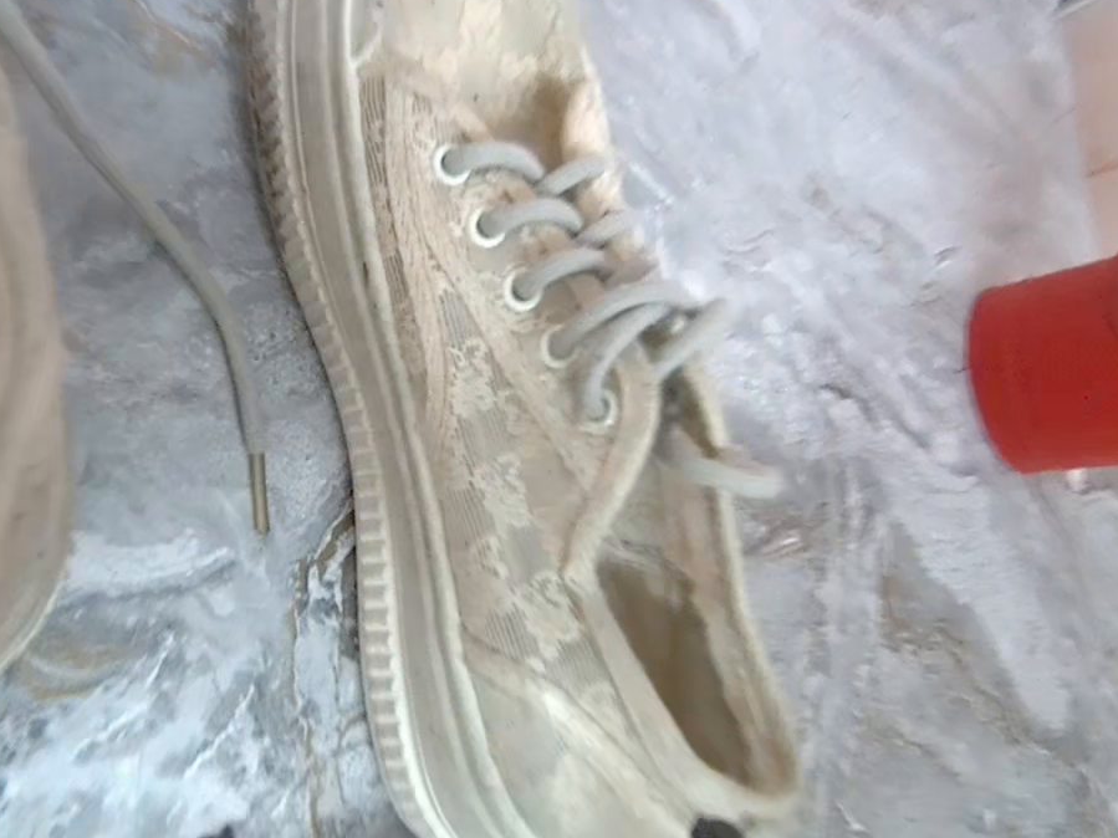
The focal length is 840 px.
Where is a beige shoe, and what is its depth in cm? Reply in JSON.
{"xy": [563, 663], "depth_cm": 17.5}
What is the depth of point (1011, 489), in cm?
41.0
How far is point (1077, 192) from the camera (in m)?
0.508
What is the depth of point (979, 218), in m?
0.434
